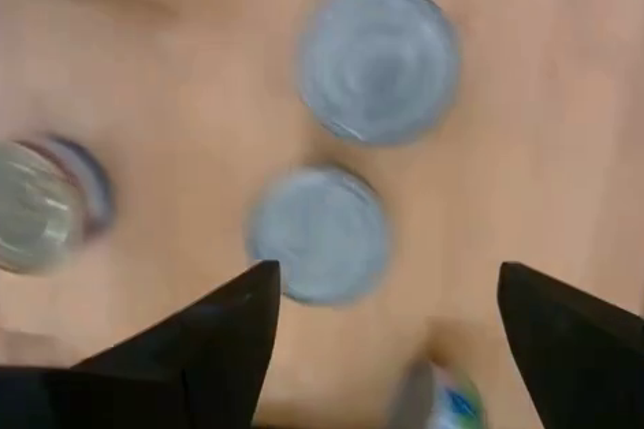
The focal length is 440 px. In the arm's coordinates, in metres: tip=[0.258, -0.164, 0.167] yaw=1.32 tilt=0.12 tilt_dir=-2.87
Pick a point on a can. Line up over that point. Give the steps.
Can: at (29, 185)
Going straight down, the gripper lands at: (370, 167)
Error right in the image: about -0.199 m
Error up in the image: about -0.005 m
Image right, in the arm's axes = (cos(yaw), sin(yaw)) = (cos(1.32), sin(1.32)) = (0.248, 0.969)
Image up, in the arm's axes = (-sin(yaw), cos(yaw)) = (-0.969, 0.248)
Move = error right * image right + error up * image up = -0.199 * (0.248, 0.969) + (-0.005) * (-0.969, 0.248) = (-0.045, -0.194) m
New position = tip + move = (0.258, -0.164) + (-0.045, -0.194) = (0.213, -0.358) m
Length of the move = sqrt((-0.045)^2 + (-0.194)^2) = 0.199 m
Lined up before the move (within 0.02 m)? 0.199 >= 0.02, so no
